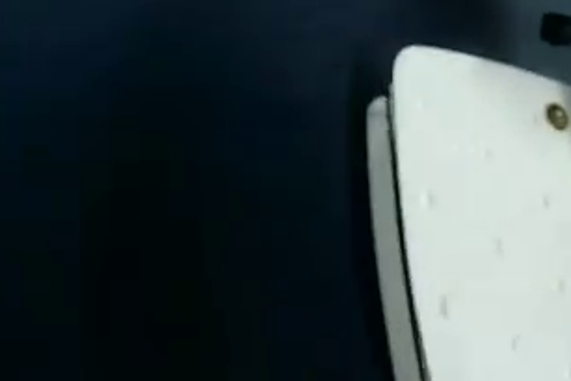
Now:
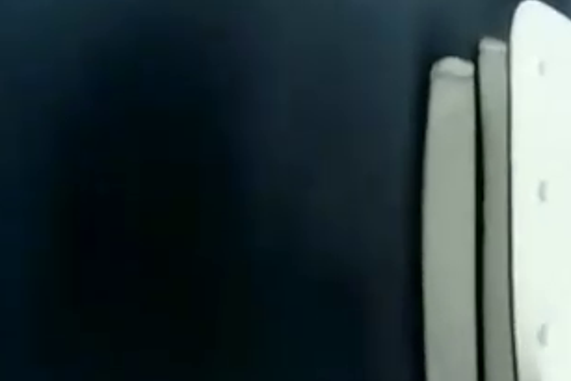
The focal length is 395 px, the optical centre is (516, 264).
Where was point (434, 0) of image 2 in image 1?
[372, 44]
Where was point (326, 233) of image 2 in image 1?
[298, 239]
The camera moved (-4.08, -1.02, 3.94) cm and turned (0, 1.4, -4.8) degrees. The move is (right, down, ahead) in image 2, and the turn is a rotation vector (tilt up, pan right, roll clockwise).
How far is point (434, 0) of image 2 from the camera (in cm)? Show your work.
Match in image 1: (372, 44)
Lens distortion: too large to triangulate
Depth by eye ~ 16.4 cm
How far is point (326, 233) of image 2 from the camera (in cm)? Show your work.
Match in image 1: (298, 239)
Lens distortion: too large to triangulate
Depth by eye ~ 12.6 cm
